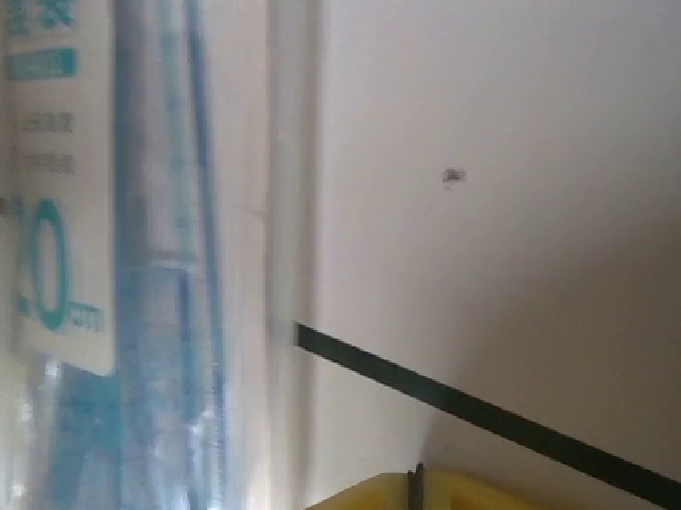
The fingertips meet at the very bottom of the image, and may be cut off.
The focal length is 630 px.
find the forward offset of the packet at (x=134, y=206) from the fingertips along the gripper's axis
The packet at (x=134, y=206): 4.5 centimeters.

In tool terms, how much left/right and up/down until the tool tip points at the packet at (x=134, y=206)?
About 5.3 centimeters to the left and 3.1 centimeters up.

